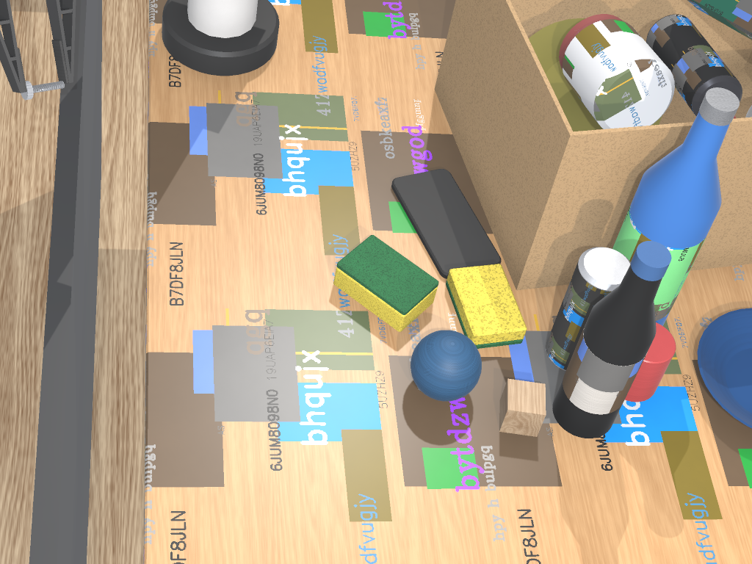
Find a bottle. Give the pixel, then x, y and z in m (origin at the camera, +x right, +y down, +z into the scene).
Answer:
(612, 347), at (0.206, 0.057, 1.252)

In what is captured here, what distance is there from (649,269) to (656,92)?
29.8cm

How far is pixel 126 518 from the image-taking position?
2.129 metres

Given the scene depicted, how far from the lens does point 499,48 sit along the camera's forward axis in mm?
1438

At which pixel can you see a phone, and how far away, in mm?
[444, 221], 1497 mm

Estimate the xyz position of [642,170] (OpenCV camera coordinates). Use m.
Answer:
(0.252, -0.106, 1.361)

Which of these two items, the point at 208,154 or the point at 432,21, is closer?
the point at 208,154

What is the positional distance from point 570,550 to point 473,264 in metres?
0.328

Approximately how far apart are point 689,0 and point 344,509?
69.9 cm

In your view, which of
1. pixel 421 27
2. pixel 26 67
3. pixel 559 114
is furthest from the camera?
pixel 26 67

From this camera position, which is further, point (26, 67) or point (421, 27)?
point (26, 67)

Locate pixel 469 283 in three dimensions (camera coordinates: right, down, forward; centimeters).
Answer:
(9.3, 0.1, 142.6)

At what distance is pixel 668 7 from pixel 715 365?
17.49 inches

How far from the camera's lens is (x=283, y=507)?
1.257m

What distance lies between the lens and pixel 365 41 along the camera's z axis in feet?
5.498

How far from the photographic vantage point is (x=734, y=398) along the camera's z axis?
140.7cm

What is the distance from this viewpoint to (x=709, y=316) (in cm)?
147.7

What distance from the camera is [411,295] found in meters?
1.392

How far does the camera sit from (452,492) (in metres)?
1.294
